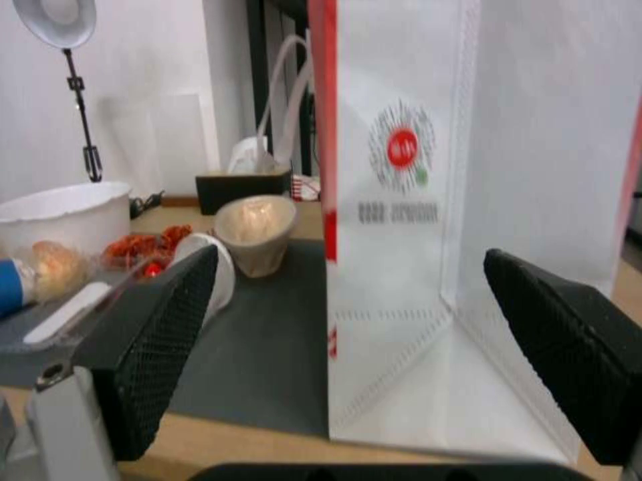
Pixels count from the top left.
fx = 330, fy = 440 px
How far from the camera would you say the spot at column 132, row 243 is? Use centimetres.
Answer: 58.6 cm
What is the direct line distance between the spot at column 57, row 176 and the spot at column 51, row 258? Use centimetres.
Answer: 69.9 cm
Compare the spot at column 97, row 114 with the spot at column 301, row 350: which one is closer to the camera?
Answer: the spot at column 301, row 350
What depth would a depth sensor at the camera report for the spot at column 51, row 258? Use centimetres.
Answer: 49.2 cm
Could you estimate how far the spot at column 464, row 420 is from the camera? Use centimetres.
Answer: 24.5 cm
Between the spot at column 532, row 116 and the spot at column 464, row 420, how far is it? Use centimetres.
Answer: 16.8 cm
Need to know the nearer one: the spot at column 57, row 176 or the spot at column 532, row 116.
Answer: the spot at column 532, row 116
